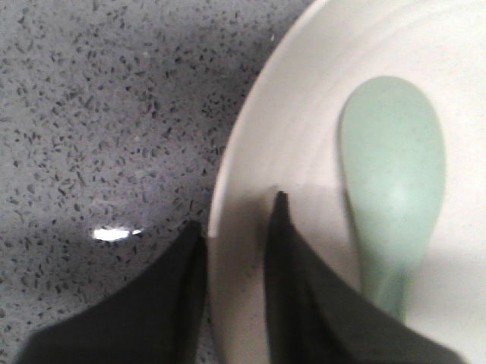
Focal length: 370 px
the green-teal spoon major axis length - 0.073 m
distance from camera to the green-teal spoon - 0.136 m
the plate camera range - 0.127 m
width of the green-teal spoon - 0.035 m
